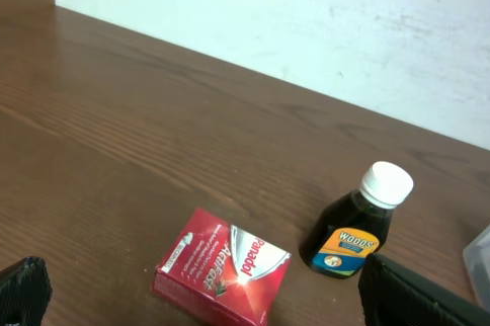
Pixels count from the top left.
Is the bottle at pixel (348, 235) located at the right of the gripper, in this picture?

Yes.

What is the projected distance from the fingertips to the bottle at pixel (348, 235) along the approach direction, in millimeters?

Approx. 135 millimeters.

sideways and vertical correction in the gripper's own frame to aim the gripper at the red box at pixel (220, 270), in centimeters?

Right: 1.8 centimeters and down: 10.9 centimeters.

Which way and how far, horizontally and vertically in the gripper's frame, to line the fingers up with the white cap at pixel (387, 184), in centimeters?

Right: 13.5 centimeters and down: 4.7 centimeters.

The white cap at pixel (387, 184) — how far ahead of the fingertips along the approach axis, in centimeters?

Approx. 12.8 centimeters.

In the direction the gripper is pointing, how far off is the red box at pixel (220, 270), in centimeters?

Approx. 10.9 centimeters.

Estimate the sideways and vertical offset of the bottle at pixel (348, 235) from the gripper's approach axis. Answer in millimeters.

Right: 121 millimeters and down: 98 millimeters.

